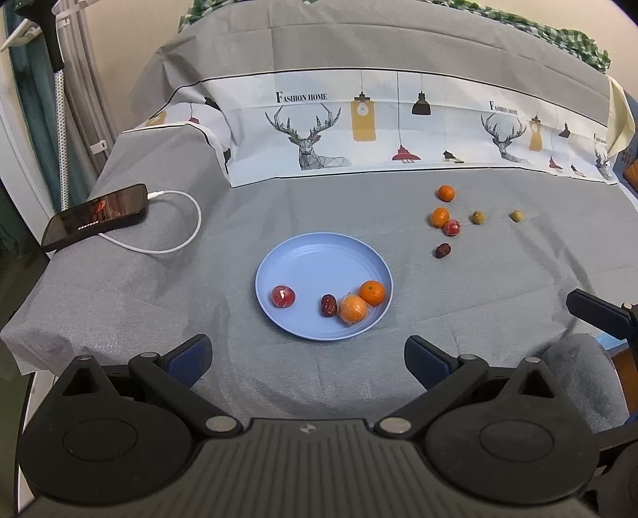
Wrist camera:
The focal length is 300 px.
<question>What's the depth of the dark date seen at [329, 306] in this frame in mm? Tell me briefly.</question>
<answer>From the lens, the dark date seen at [329, 306] is about 403 mm away.</answer>
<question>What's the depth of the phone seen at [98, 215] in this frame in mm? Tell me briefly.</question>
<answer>From the lens, the phone seen at [98, 215] is about 305 mm away.</answer>
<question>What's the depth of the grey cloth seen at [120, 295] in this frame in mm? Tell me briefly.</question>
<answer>From the lens, the grey cloth seen at [120, 295] is about 260 mm away.</answer>
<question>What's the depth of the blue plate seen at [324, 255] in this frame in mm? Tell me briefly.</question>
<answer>From the lens, the blue plate seen at [324, 255] is about 481 mm away.</answer>
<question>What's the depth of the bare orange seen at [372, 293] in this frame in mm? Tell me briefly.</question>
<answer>From the lens, the bare orange seen at [372, 293] is about 403 mm away.</answer>
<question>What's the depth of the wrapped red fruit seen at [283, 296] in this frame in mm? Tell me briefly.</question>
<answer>From the lens, the wrapped red fruit seen at [283, 296] is about 404 mm away.</answer>
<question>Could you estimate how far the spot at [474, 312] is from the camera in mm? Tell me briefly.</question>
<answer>Relative to the camera, the spot at [474, 312] sits at a depth of 405 mm.</answer>
